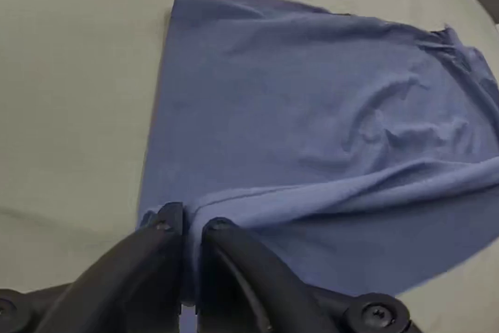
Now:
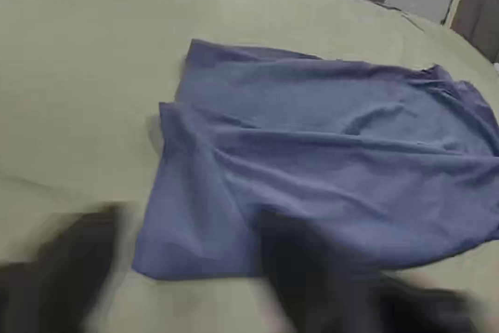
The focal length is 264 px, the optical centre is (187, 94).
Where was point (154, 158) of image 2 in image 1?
[139, 163]
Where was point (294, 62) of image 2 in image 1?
[298, 18]
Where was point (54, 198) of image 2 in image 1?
[35, 224]
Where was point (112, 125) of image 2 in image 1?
[86, 120]
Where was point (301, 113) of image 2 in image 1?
[307, 90]
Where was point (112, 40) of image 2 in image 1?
out of view
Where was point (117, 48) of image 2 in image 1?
[86, 5]
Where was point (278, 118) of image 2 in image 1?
[281, 97]
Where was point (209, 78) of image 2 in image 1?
[199, 44]
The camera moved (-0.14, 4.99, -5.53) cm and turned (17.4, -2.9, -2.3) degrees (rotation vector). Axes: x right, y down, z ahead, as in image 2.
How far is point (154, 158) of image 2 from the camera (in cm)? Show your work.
Same point in image 1: (139, 163)
Lens distortion: small
Corrected for the turn = (139, 163) rotated by (-17.4, 2.9, 2.3) degrees = (142, 256)
Parallax in y = 256 − 158 = 98 px
Pixels from centre = 256 − 94 = 162 px
Depth = (focal length × move down − pixels from centre × move ahead) / parallax = (264 × 4.99 − 162 × (-5.53)) / 98 = (1317.36 − (-895.86)) / 98 = 2213.22 / 98 = 22.6 cm
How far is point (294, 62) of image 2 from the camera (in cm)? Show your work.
Same point in image 1: (298, 18)
Lens distortion: too large to triangulate
Depth by eye ≈ 35.4 cm
